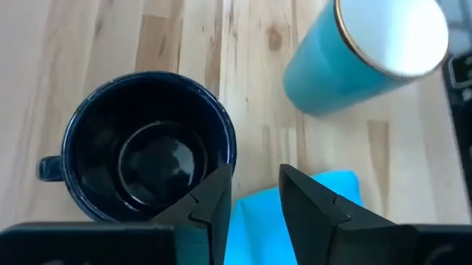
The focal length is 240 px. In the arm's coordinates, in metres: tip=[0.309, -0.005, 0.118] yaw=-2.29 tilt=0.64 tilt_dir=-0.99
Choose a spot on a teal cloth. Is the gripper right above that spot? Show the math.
Teal cloth: pixel (262, 224)
Where the gripper would land: (222, 188)
Offset right in the picture ≈ 0.034 m
Offset up in the picture ≈ -0.033 m
Picture right, in the arm's axes = (cos(yaw), sin(yaw)) = (cos(-2.29), sin(-2.29)) = (-0.659, -0.752)
Picture up, in the arm's axes = (-sin(yaw), cos(yaw)) = (0.752, -0.659)
Move = offset right × picture right + offset up × picture up = 0.034 × (-0.659, -0.752) + (-0.033) × (0.752, -0.659) = (-0.047, -0.004) m
New position = tip + move = (0.309, -0.005) + (-0.047, -0.004) = (0.262, -0.009) m
Length of the move = √((-0.047)² + (-0.004)²) = 0.047 m
Lined up (within 0.02 m)? 0.047 ≥ 0.02, so no
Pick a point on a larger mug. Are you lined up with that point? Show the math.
Larger mug: pixel (366, 54)
Where the gripper would land: (222, 188)
Offset right in the picture ≈ 0.082 m
Offset up in the picture ≈ 0.084 m
Picture right, in the arm's axes = (cos(yaw), sin(yaw)) = (cos(-2.29), sin(-2.29)) = (-0.659, -0.752)
Picture up, in the arm's axes = (-sin(yaw), cos(yaw)) = (0.752, -0.659)
Move = offset right × picture right + offset up × picture up = 0.082 × (-0.659, -0.752) + 0.084 × (0.752, -0.659) = (0.009, -0.117) m
New position = tip + move = (0.309, -0.005) + (0.009, -0.117) = (0.318, -0.122) m
Length of the move = √(0.009² + (-0.117)²) = 0.117 m
Lined up (within 0.02 m)? 0.117 ≥ 0.02, so no
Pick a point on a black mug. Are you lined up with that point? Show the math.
Black mug: pixel (147, 165)
Where the gripper would land: (222, 188)
Offset right in the picture ≈ -0.066 m
Offset up in the picture ≈ 0.016 m
Picture right, in the arm's axes = (cos(yaw), sin(yaw)) = (cos(-2.29), sin(-2.29)) = (-0.659, -0.752)
Picture up, in the arm's axes = (-sin(yaw), cos(yaw)) = (0.752, -0.659)
Move = offset right × picture right + offset up × picture up = -0.066 × (-0.659, -0.752) + 0.016 × (0.752, -0.659) = (0.056, 0.039) m
New position = tip + move = (0.309, -0.005) + (0.056, 0.039) = (0.365, 0.034) m
Length of the move = √(0.056² + 0.039²) = 0.068 m
Lined up (within 0.02 m)? 0.068 ≥ 0.02, so no
